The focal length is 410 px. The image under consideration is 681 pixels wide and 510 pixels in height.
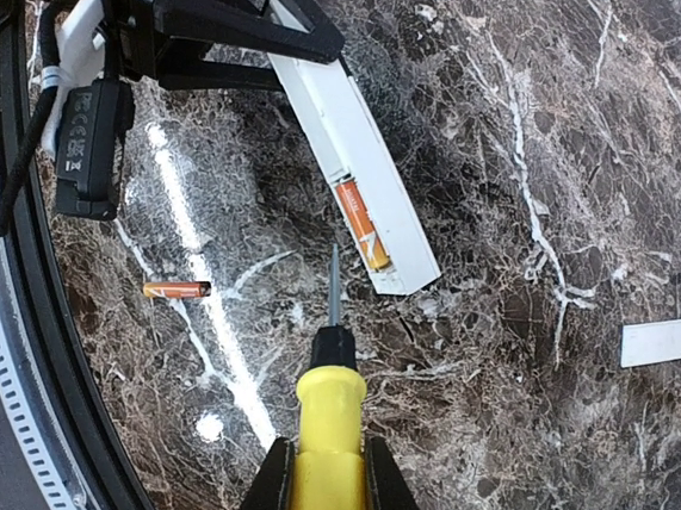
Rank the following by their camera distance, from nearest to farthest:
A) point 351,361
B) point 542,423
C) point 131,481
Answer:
point 351,361
point 542,423
point 131,481

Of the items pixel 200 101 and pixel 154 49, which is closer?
pixel 154 49

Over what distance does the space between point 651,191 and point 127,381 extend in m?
0.401

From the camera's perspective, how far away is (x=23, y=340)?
0.868 ft

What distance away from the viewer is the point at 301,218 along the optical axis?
0.826 ft

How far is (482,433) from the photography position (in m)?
0.238

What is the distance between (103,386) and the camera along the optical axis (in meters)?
0.260

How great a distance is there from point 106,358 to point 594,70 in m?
0.415

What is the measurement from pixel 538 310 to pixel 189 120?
0.870 feet

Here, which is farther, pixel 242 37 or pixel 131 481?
pixel 131 481

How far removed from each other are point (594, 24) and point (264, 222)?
291 millimetres

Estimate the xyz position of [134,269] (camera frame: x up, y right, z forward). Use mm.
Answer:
(-11, -144, 260)

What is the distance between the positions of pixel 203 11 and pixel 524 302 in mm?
233

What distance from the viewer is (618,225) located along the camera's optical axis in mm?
234

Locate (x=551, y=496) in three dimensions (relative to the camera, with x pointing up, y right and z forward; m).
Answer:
(-0.172, 0.152, 0.231)

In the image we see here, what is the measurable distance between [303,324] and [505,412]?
0.143 metres

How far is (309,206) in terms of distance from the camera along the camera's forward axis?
25.2 cm

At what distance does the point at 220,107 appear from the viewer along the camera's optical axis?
0.259 m

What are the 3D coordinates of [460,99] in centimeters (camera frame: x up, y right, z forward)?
(10.1, 7.9, 24.6)

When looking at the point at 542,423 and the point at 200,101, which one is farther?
the point at 200,101

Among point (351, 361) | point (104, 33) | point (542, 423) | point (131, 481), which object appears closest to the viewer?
point (351, 361)

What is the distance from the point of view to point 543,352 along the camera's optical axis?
236 mm

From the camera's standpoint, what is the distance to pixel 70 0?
130mm
